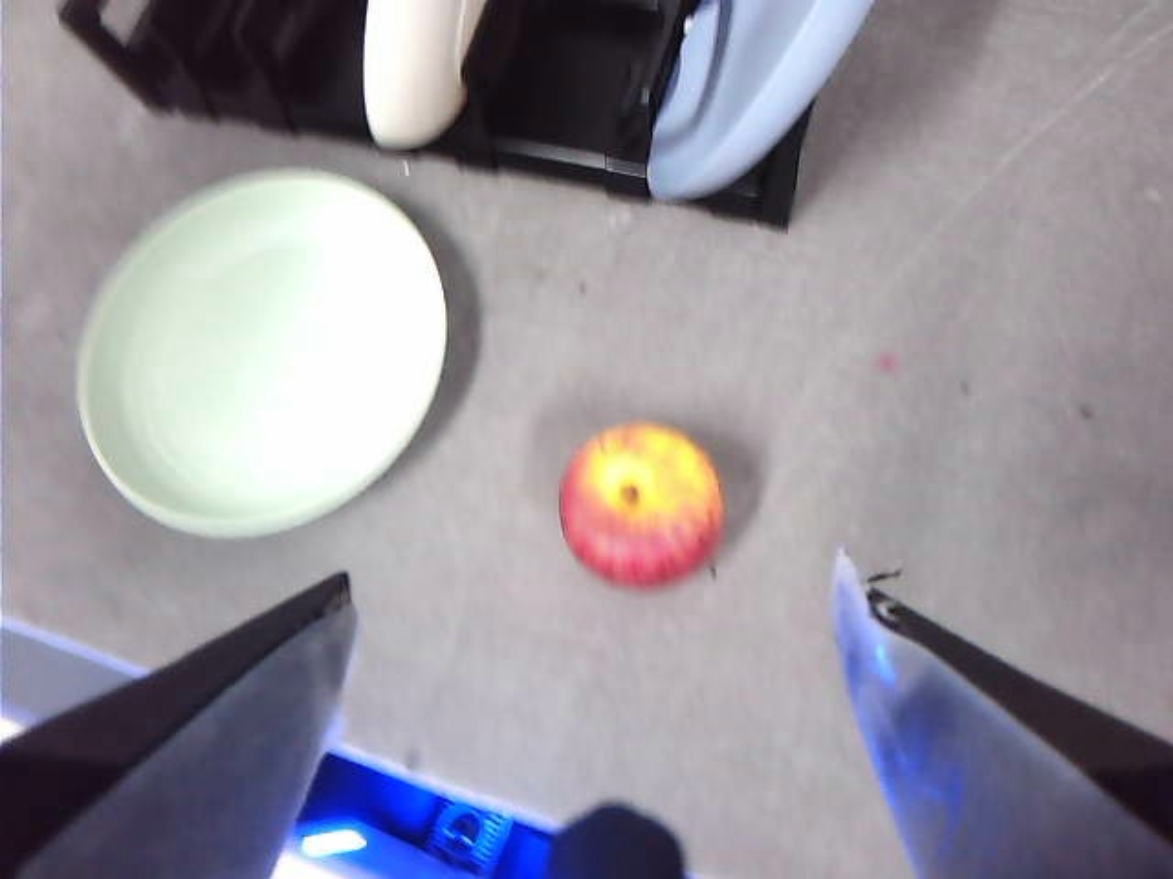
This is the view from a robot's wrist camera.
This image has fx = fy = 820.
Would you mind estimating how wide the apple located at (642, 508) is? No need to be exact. approx. 3 inches
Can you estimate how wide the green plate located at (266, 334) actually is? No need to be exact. approx. 8 inches
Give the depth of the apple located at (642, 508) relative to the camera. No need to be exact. approx. 13 inches
